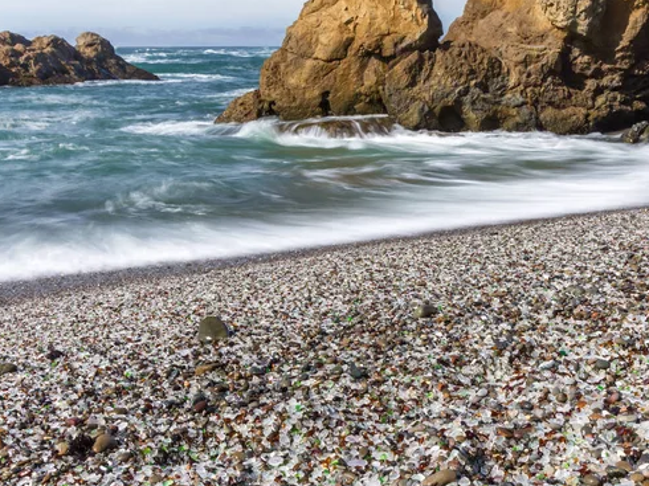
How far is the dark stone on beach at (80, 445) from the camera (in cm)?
475.0
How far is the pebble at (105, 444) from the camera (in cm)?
474.6
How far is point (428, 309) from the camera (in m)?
6.652
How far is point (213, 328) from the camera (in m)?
6.502
